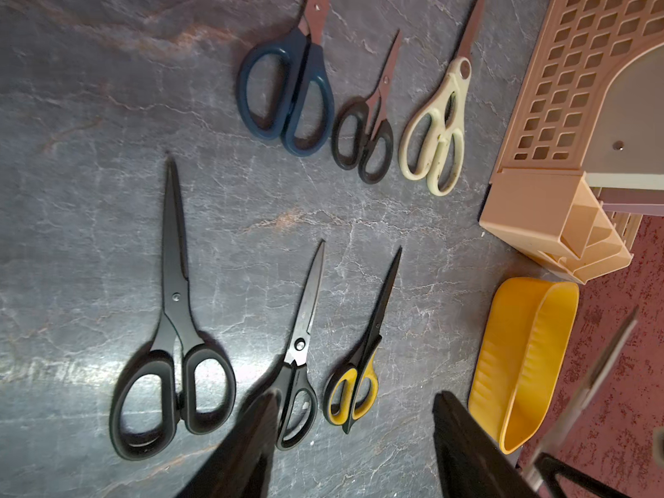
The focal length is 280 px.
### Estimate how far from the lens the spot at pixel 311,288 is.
Roughly 23.4 centimetres.

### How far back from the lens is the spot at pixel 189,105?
About 17.0 centimetres.

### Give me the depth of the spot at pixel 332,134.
Roughly 21.8 centimetres.

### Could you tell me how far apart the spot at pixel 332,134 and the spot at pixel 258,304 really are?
Straight line: 13.3 centimetres.

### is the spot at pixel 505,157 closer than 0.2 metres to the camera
no

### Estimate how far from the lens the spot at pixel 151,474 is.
Depth: 20.5 centimetres.

